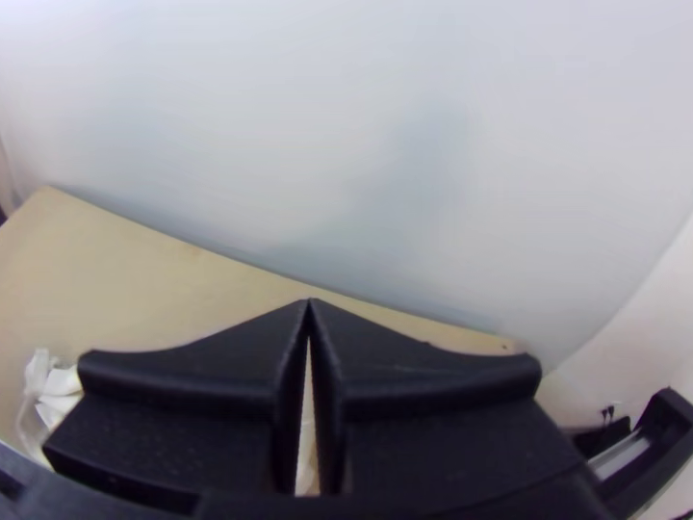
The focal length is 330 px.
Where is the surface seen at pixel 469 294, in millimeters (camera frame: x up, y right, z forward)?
(-68, 230, 591)

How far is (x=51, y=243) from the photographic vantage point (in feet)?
1.704

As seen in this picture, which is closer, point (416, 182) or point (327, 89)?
point (327, 89)

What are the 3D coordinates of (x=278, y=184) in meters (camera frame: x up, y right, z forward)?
(0.118, -0.106, 0.502)

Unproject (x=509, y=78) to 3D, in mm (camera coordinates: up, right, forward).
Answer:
(203, 199, 311)

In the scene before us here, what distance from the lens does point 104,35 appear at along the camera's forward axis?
334 mm

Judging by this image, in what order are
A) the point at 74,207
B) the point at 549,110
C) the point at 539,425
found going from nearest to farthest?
the point at 539,425
the point at 549,110
the point at 74,207

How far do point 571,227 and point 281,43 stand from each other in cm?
49.9

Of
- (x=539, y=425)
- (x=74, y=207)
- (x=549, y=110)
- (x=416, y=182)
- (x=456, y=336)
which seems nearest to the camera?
(x=539, y=425)

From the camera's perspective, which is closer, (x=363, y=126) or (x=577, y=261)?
(x=363, y=126)

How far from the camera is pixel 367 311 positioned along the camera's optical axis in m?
0.552

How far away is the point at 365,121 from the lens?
39.7 cm

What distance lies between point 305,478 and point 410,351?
0.388m

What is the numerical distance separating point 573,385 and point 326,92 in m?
1.049

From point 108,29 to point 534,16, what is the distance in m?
0.610

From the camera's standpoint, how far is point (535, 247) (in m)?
0.481

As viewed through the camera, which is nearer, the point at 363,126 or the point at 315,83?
the point at 315,83

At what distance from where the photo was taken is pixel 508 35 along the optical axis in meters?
0.272

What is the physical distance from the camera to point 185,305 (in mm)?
503

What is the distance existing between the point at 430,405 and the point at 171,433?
34mm

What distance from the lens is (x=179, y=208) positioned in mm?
595

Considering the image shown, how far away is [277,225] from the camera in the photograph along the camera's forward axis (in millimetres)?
568

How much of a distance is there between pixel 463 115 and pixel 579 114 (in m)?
0.164
